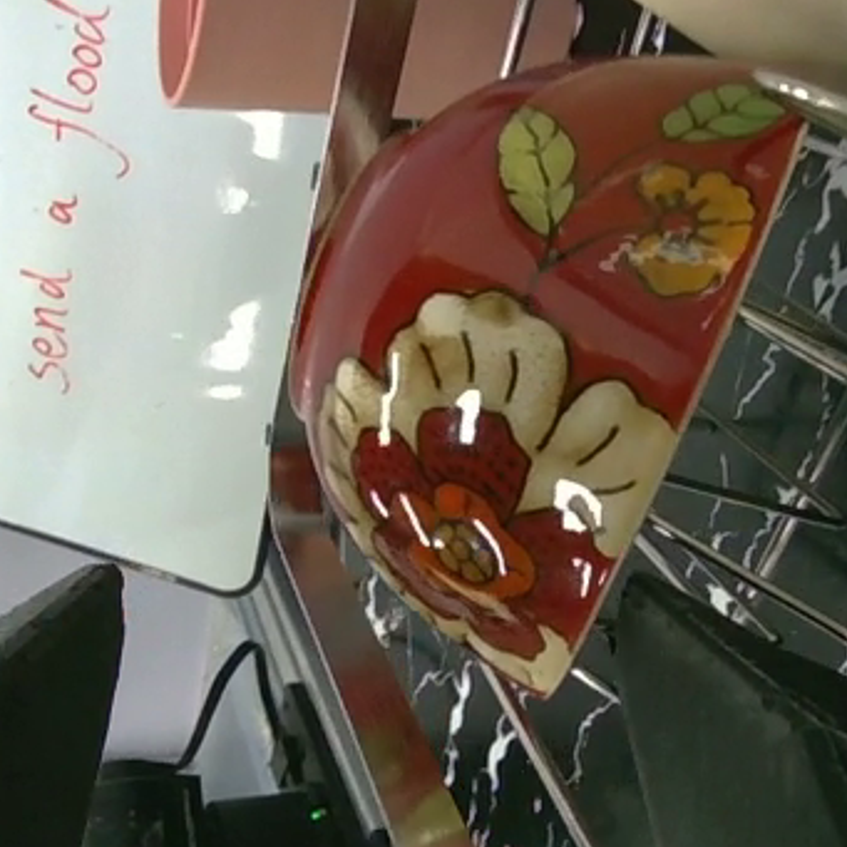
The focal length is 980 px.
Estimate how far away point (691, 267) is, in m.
0.123
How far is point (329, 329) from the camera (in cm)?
15.4
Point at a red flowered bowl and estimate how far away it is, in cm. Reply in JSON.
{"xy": [527, 276], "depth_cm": 13.0}
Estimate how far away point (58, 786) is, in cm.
12.0
